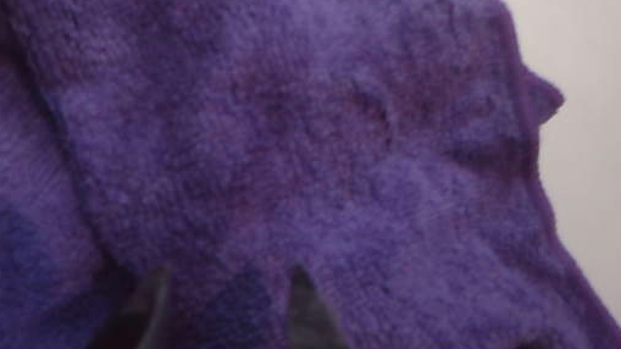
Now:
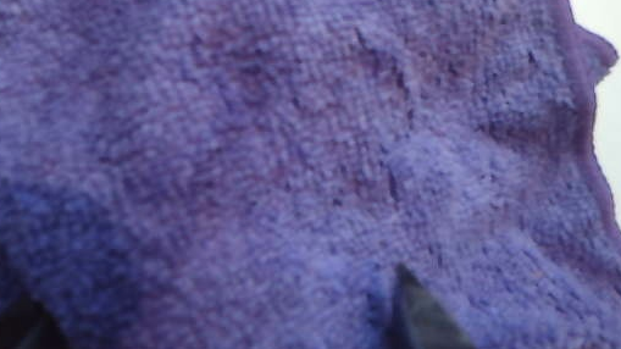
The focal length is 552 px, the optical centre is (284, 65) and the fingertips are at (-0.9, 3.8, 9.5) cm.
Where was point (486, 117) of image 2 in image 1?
[451, 145]
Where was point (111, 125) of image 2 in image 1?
[173, 143]
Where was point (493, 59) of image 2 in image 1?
[458, 100]
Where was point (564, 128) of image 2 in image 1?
[513, 157]
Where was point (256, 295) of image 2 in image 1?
[275, 268]
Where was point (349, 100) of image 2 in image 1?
[346, 130]
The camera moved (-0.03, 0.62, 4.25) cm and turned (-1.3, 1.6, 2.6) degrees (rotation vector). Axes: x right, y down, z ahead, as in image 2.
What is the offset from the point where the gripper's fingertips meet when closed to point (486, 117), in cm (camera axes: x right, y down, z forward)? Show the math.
Match in image 1: (451, 145)
Lens distortion: small
With the camera's turn undone = (451, 145) rotated by (1.3, -1.6, -2.6) degrees = (437, 124)
Shift in x = 437 - 486 = -49 px
Pixels from centre = 437 - 284 = 153 px
Depth = (focal length * move right - pixels from centre * move ahead) / shift = (552 * (-0.03) - 153 * 4.25) / (-49) = (-16.56 - 650.25) / (-49) = -666.81 / (-49) = 13.6 cm
Right of the camera = (x - centre x) * depth / focal length = (486 - 284) * 13.6 / 552 = 5.0 cm
Down from the camera = (y - centre y) * depth / focal length = (117 - 65) * 13.6 / 552 = 1.3 cm
From the fingertips = (right, down, depth) - fingertips = (5.0, 1.3, 13.6) - (-0.9, 3.8, 9.5) = (5.9, -2.5, 4.1) cm
Is that point where the fingertips would close? no
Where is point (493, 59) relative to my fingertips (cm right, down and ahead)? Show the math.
Match in image 1: (458, 100)
Lens distortion: small
With the camera's turn undone = (458, 100) rotated by (1.3, -1.6, -2.6) degrees = (442, 80)
Shift in x = 442 - 493 = -51 px
Pixels from centre = 442 - 284 = 158 px
Depth = (focal length * move right - pixels from centre * move ahead) / shift = (552 * (-0.03) - 158 * 4.25) / (-51) = (-16.56 - 671.5) / (-51) = -688.06 / (-51) = 13.5 cm
Right of the camera = (x - centre x) * depth / focal length = (493 - 284) * 13.5 / 552 = 5.1 cm
Down from the camera = (y - centre y) * depth / focal length = (59 - 65) * 13.5 / 552 = -0.1 cm
From the fingertips = (right, down, depth) - fingertips = (5.1, -0.1, 13.5) - (-0.9, 3.8, 9.5) = (6.0, -3.9, 4.0) cm
Is that point where the fingertips would close? no
